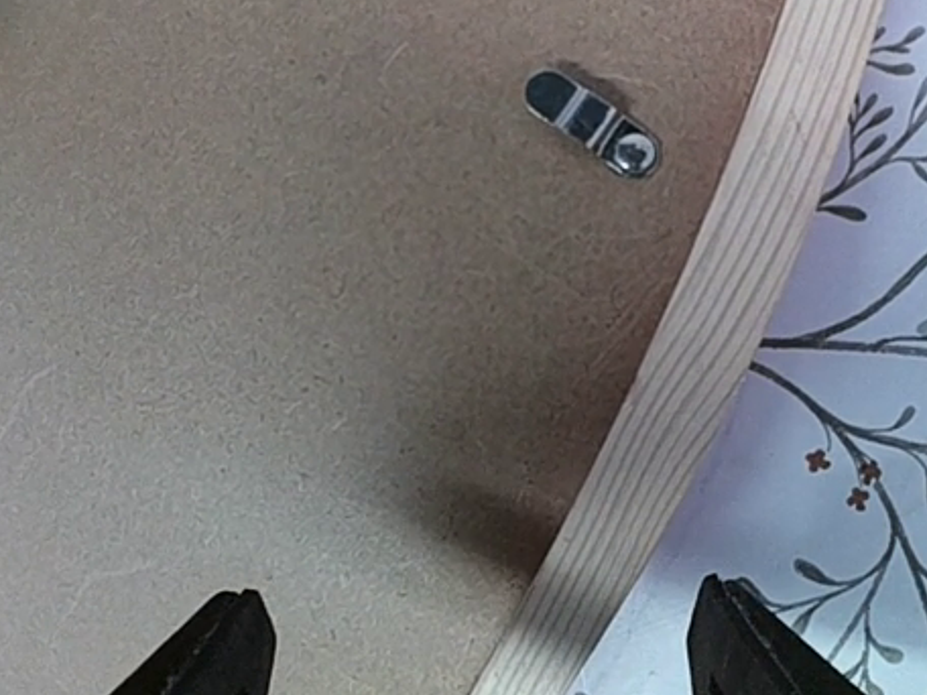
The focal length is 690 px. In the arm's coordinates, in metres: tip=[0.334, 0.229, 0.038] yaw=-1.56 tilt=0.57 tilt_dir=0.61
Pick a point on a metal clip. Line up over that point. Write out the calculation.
Metal clip: at (560, 102)
Where the gripper would land: (522, 566)
Error right in the picture ≈ 0.010 m
Error up in the picture ≈ 0.080 m
Picture right, in the arm's axes = (cos(yaw), sin(yaw)) = (cos(-1.56), sin(-1.56)) = (0.011, -1.000)
Picture up, in the arm's axes = (-sin(yaw), cos(yaw)) = (1.000, 0.011)
Move = error right × picture right + error up × picture up = 0.010 × (0.011, -1.000) + 0.080 × (1.000, 0.011) = (0.080, -0.009) m
Target = tip + move = (0.334, 0.229) + (0.080, -0.009) = (0.414, 0.220) m
Distance to move = √(0.080² + (-0.009)²) = 0.081 m
Lined up before moving (within 0.02 m)? 0.081 ≥ 0.02, so no
